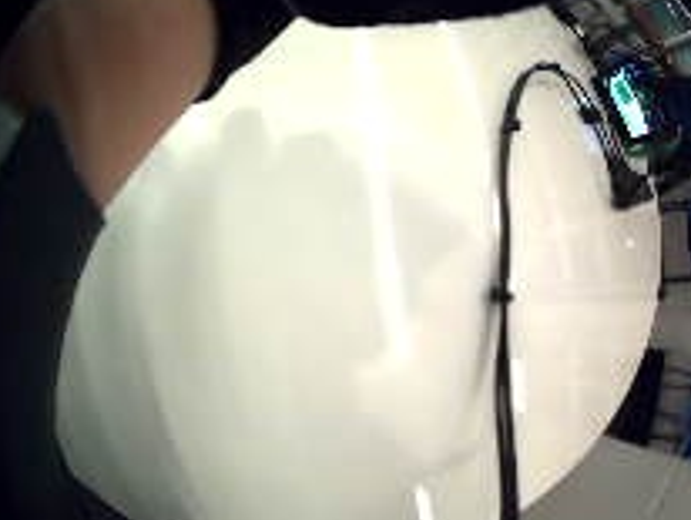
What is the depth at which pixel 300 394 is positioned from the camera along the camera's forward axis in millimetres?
128

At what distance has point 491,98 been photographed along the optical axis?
0.186 meters

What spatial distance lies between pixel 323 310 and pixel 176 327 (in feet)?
0.261

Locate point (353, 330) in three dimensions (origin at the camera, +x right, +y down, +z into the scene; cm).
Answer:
(0.4, 3.6, 13.7)

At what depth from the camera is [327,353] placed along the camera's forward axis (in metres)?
0.133

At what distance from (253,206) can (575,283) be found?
0.256 m

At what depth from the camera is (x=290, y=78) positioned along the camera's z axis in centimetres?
15.1

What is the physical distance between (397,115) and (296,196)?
0.086 meters

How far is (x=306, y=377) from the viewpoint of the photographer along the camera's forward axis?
13.0cm

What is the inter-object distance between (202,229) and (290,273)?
52 mm

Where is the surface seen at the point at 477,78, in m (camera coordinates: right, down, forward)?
(0.111, -0.161, 0.187)

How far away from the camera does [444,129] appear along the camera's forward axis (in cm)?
16.6

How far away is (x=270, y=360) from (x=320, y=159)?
0.110 meters

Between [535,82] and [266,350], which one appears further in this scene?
[535,82]

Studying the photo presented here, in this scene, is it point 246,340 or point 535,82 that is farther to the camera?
point 535,82

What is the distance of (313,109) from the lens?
0.495 ft

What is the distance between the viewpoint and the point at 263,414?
0.124m

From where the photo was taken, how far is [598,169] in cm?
21.8

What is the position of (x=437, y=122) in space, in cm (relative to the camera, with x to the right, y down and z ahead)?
(6.1, -9.5, 16.6)

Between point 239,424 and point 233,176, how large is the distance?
5.16 inches

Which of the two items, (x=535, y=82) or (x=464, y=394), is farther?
(x=535, y=82)
